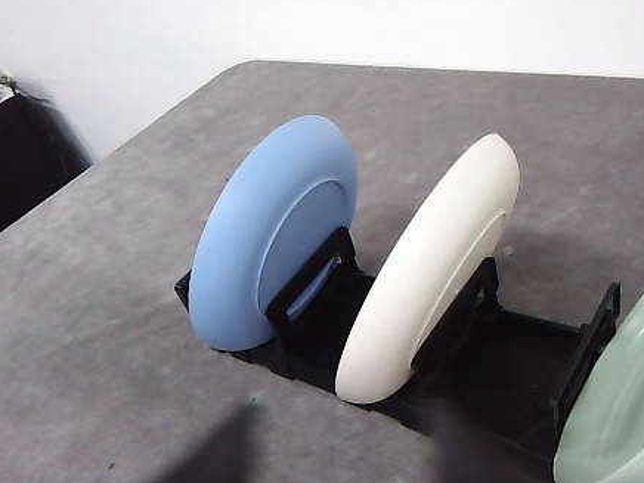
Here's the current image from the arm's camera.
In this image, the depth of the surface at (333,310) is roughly 57 cm.
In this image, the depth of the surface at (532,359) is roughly 48 cm.
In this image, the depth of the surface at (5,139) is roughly 172 cm.
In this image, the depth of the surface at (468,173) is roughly 36 cm.
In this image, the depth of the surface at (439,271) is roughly 35 cm.
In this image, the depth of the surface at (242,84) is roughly 105 cm.
